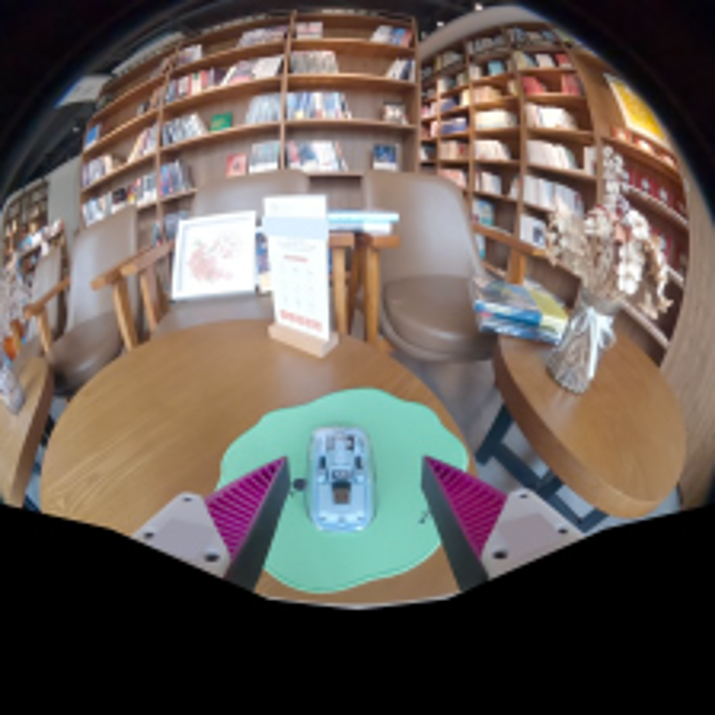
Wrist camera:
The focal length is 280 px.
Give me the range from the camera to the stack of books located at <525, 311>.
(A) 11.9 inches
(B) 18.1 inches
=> B
